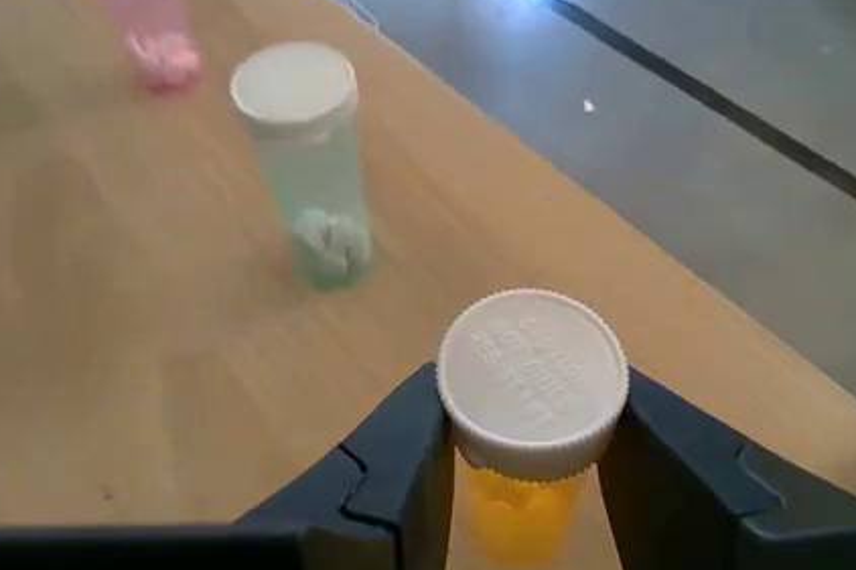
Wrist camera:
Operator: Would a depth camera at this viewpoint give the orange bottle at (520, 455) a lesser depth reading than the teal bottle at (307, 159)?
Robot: Yes.
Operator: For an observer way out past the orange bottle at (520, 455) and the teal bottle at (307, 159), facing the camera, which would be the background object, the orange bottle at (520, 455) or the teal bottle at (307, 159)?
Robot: The orange bottle.
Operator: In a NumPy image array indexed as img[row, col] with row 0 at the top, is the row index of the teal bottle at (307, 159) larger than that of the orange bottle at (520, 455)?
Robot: No.
